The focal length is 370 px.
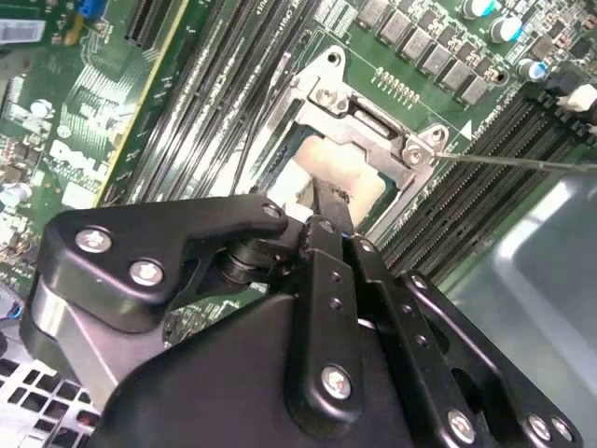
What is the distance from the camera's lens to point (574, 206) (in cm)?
16.7

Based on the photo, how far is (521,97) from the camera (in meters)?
0.15

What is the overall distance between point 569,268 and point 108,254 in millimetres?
173

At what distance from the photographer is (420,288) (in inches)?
4.55

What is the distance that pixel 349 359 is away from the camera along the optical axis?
0.07 metres

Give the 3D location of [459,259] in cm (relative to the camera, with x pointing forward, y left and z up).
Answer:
(19.1, -8.4, -2.0)

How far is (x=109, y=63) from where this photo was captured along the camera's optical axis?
0.490 ft

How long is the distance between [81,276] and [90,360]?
1.5cm

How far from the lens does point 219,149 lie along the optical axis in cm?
16.4

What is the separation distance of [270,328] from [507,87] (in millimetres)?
145

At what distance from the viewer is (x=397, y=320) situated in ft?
0.29

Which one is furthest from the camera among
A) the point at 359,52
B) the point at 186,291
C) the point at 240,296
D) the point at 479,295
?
the point at 240,296

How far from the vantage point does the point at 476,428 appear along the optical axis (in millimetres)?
67

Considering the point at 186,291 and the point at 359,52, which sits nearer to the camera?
the point at 186,291

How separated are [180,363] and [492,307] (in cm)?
16.0

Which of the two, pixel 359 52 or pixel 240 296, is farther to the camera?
pixel 240 296

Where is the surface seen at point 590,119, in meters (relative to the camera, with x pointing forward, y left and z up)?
(0.144, -0.116, 0.040)

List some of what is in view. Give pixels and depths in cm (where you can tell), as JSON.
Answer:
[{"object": "thin socket lever wire", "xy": [522, 161]}, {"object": "cpu", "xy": [347, 170], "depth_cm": 16.3}]
